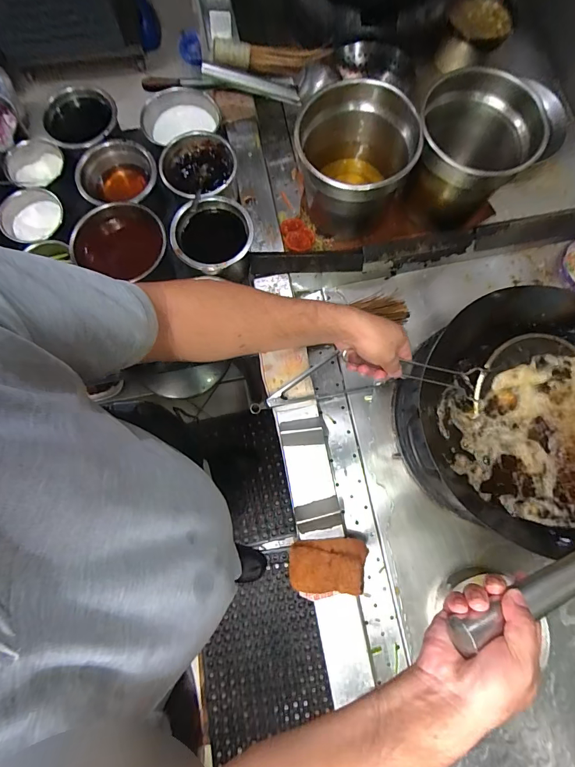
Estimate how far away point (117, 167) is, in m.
0.75
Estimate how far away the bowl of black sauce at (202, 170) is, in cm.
81.7
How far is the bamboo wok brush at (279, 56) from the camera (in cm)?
92.1
